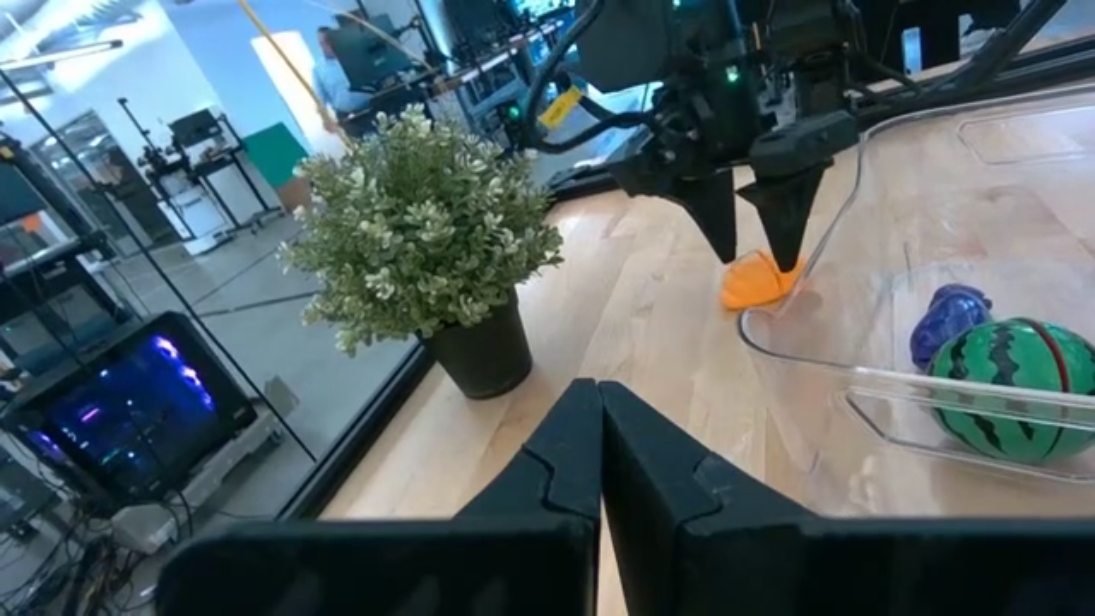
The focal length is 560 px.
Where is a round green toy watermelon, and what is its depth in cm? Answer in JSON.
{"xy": [1017, 351], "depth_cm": 22.7}
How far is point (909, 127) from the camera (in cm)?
59.7
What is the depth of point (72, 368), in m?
1.900
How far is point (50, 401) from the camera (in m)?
1.827
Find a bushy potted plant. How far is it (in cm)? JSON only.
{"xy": [428, 236], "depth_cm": 33.0}
